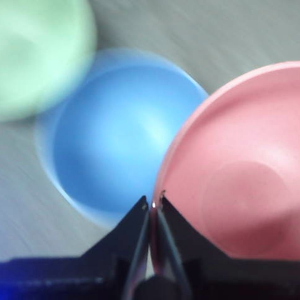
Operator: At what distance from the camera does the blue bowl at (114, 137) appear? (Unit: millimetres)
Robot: 285 millimeters
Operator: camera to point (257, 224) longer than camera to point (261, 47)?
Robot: No
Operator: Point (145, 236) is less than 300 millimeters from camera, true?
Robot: Yes
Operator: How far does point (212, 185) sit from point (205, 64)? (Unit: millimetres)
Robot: 210 millimeters
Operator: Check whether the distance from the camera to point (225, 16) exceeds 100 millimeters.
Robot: Yes
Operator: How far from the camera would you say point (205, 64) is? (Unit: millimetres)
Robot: 337 millimeters
